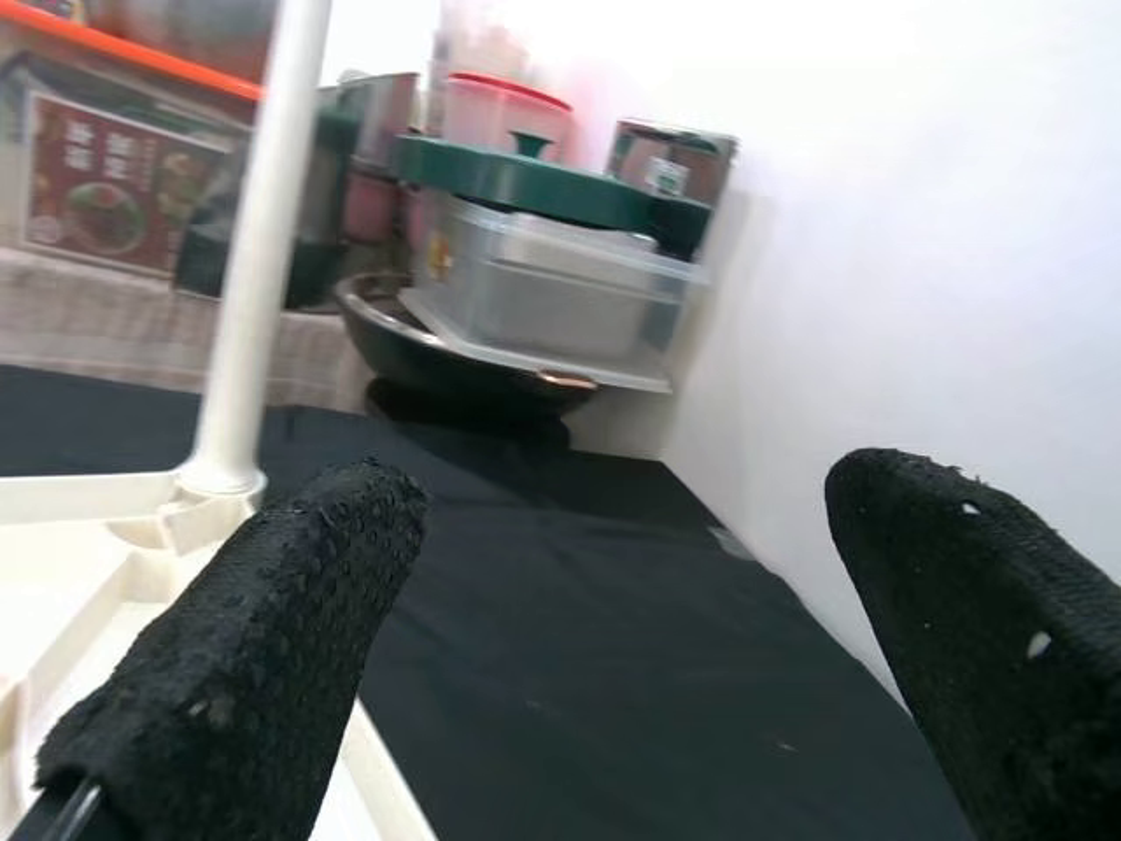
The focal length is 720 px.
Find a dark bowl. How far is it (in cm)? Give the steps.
Position in the image: (375, 323)
Opposite edges: (338, 303), (555, 417)
Apparent size = sqrt((555 - 338)^2 + (417 - 303)^2) = 245 px
True size: about 27.7 cm
Depth = focal length * true size / apparent size = 720 * 27.7 / 245 = 81.4 cm
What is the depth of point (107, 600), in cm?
37.4
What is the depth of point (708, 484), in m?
0.787
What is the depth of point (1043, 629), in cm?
6.4
